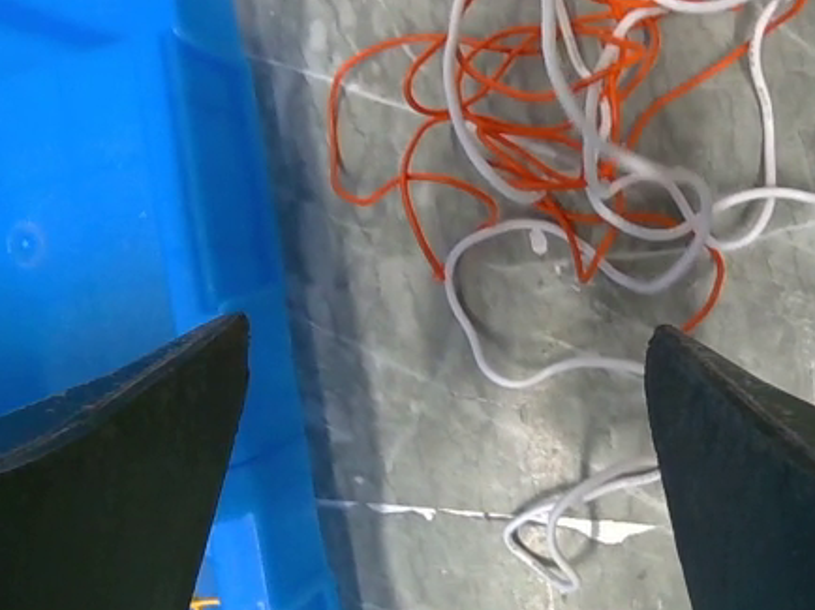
teleop check: sideways distance from claw to the blue bin at [74, 201]?
It's 13.9 centimetres left.
What advance is still needed to bring the fingertips level with the blue bin at [74, 201]?
9.8 centimetres along the approach axis.
